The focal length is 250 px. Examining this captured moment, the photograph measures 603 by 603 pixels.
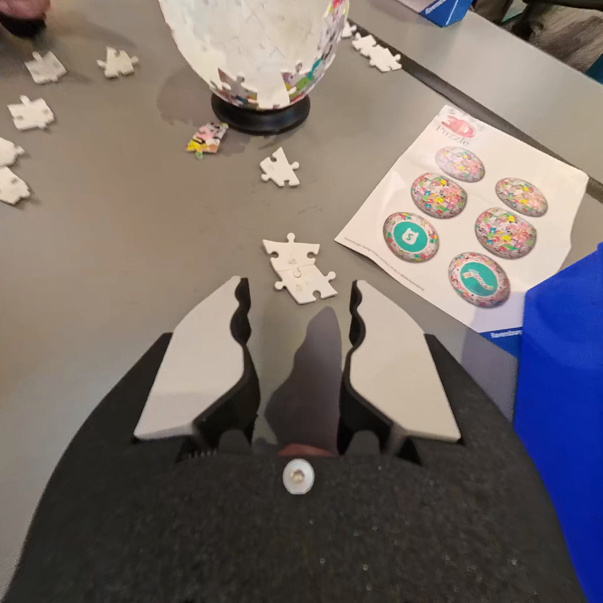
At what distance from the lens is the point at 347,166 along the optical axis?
0.718 feet

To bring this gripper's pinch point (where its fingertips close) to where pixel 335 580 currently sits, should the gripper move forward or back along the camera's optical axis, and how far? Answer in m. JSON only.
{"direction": "back", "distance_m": 0.105}

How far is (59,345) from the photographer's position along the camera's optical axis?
14.9cm

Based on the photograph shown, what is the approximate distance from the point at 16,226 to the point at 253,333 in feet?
0.597

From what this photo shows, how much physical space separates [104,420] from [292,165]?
0.687ft

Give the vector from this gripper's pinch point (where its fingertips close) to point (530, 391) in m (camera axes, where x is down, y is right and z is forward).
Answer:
(0.062, 0.134, 0.004)

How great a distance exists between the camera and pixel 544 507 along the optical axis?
0.049m

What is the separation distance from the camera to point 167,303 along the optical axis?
0.164 m

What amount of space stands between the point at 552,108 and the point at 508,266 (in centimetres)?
22.5

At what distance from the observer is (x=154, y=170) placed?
20.2 centimetres

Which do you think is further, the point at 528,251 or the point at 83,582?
the point at 528,251

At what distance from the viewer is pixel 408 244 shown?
194 millimetres

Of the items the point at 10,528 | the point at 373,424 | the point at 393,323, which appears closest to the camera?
the point at 373,424

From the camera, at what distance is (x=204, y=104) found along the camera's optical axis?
0.767ft

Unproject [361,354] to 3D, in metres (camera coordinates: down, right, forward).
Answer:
(0.017, 0.020, 0.082)

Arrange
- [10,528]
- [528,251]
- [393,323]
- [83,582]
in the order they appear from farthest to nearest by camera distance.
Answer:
1. [528,251]
2. [10,528]
3. [393,323]
4. [83,582]

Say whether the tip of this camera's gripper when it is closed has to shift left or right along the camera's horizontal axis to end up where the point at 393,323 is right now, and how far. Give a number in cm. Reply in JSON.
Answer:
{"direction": "right", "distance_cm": 3.5}

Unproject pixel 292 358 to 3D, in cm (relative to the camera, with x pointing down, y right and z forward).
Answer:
(3.5, -0.6, 15.7)

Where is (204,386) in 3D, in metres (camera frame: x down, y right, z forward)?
(0.024, -0.027, 0.071)

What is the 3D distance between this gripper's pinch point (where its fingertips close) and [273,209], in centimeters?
8.4

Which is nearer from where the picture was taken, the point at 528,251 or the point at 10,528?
the point at 10,528

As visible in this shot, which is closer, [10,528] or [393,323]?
[393,323]

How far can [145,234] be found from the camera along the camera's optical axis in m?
0.181

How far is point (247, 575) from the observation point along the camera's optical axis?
38mm

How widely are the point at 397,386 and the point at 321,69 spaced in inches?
8.97

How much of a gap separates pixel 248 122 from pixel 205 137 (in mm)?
40

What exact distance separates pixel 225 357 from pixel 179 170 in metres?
0.190
